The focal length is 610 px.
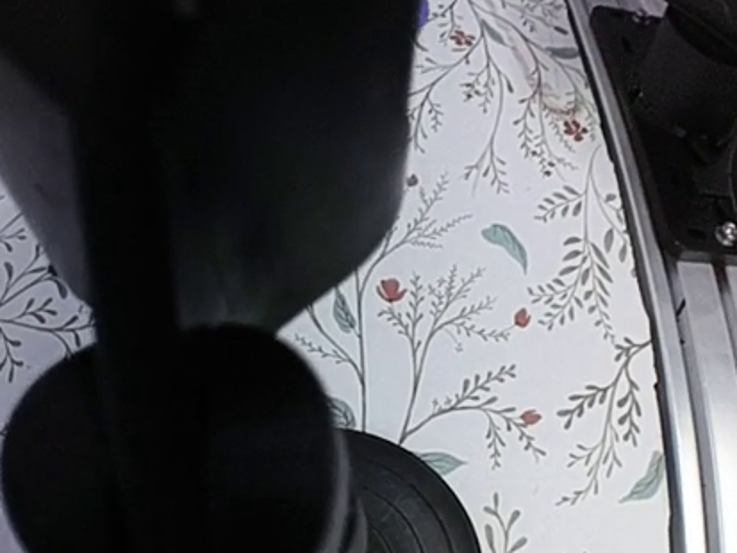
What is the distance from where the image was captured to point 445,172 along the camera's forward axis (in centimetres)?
29.2

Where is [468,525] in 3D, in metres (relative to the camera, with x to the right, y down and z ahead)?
(0.036, 0.087, 0.199)

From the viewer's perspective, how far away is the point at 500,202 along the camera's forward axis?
0.284m

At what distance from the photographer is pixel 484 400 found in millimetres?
232

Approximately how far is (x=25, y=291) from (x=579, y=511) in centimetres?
25.5

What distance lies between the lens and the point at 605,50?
34.3 cm

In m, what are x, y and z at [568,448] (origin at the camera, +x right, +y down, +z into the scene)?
(0.079, 0.066, 0.222)

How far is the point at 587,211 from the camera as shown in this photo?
0.929 ft

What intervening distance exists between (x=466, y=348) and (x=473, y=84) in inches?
6.34

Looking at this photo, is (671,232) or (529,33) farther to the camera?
(529,33)

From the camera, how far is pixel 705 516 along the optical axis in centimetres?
20.7

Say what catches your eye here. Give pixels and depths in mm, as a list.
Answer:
- floral mat [521,245]: 271 mm

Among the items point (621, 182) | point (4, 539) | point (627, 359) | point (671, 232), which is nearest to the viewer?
point (4, 539)

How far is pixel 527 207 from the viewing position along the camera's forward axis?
0.283 meters

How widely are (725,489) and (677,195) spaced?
0.477 feet

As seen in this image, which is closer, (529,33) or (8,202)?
(8,202)

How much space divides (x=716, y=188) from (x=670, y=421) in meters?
0.133

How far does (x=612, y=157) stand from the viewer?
307 mm
